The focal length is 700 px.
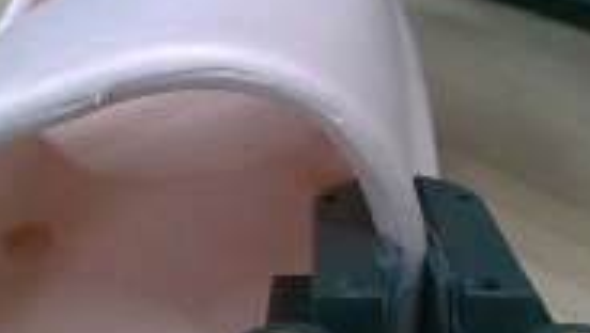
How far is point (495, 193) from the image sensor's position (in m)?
0.18

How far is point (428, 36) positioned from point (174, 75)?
0.17m

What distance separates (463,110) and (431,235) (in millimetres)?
125

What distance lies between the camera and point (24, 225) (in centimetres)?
14.9

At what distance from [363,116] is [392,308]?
0.02 meters

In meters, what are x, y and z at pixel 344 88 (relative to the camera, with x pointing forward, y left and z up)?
(0.082, -0.006, 0.009)

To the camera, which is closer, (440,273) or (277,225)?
(440,273)

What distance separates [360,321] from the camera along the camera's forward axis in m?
0.08

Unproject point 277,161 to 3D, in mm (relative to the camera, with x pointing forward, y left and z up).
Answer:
(170, 4, 1)

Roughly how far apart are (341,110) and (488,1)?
174 millimetres

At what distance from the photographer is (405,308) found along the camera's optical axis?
0.284 ft

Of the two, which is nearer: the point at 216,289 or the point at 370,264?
the point at 370,264

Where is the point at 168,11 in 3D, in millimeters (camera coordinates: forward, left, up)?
(90, 16, 20)

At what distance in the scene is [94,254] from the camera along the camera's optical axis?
0.16 meters

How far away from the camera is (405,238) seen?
87mm

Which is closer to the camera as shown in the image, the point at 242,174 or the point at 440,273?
the point at 440,273

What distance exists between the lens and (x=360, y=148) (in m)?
0.08

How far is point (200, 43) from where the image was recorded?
0.08 metres

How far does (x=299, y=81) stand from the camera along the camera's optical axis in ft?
0.25

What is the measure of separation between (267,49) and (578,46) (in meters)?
0.17

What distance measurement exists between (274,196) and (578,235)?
7.7cm
